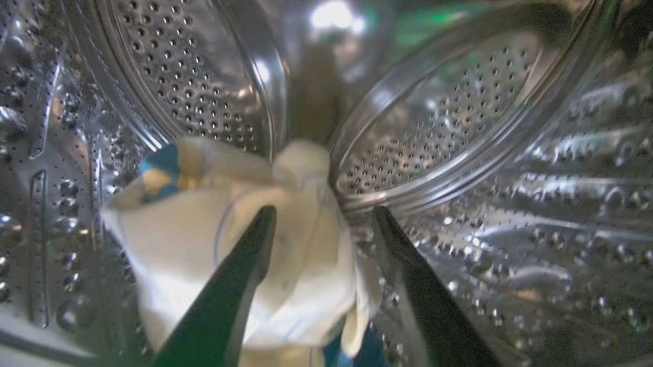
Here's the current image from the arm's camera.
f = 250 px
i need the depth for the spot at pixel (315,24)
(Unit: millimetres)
Somewhere near 221 millimetres.
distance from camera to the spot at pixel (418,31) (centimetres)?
It's roughly 22.7 centimetres from the lens.
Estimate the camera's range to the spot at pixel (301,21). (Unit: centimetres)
Estimated at 21.8 centimetres.
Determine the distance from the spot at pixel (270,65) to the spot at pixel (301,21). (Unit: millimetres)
My estimate is 49 millimetres.
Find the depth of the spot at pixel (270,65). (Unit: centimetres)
The camera is 24.0 centimetres from the spot at pixel (270,65).
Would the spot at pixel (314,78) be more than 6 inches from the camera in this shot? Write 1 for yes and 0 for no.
1
